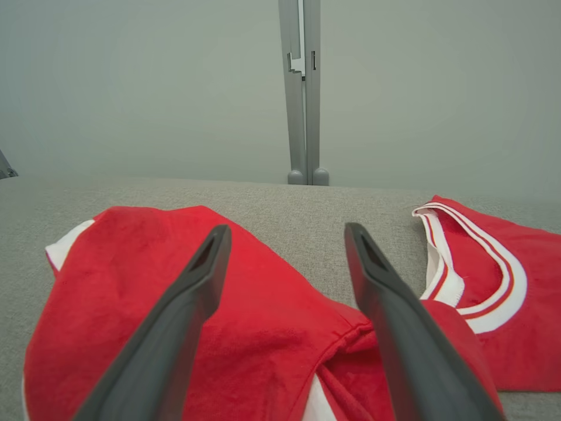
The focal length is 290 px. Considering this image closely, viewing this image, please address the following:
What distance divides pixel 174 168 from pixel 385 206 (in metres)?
0.579

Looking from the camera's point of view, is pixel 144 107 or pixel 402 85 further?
pixel 144 107

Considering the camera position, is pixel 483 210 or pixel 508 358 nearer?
pixel 508 358

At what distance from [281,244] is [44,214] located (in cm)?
32.0

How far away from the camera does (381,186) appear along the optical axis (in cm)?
66.0

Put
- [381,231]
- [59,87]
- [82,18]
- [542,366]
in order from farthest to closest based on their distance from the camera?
[59,87]
[82,18]
[381,231]
[542,366]

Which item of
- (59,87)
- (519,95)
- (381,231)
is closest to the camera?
(381,231)

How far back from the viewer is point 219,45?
1.834 feet

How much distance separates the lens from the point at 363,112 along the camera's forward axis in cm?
56.7

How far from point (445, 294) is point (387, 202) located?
16.5 cm

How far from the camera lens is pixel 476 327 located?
0.180 metres

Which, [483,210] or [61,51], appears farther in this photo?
[61,51]

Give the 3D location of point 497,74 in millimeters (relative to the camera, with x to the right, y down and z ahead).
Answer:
(359, -224, 464)

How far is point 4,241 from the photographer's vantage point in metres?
0.319

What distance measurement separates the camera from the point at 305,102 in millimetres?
595

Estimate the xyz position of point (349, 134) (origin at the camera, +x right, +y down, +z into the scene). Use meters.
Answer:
(0.145, -0.159, 0.600)

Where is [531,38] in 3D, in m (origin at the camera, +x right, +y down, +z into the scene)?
(0.380, -0.260, 0.417)

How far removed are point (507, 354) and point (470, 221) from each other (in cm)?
13.0

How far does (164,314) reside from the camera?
0.070 meters

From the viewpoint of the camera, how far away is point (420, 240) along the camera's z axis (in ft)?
0.932

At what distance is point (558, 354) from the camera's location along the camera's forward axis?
0.552 ft

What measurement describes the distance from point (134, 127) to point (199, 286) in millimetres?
732

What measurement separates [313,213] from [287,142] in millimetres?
363
